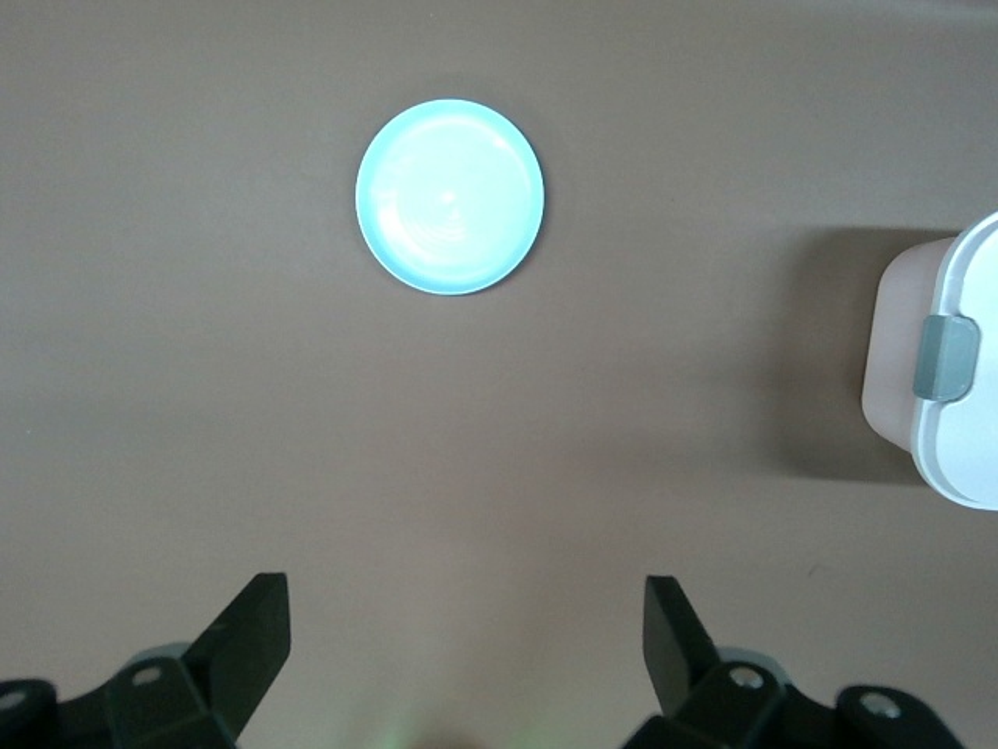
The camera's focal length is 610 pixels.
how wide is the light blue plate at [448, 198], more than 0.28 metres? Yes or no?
No.
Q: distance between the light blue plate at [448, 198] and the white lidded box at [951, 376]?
0.458 metres.
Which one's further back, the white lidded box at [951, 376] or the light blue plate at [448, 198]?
The light blue plate.
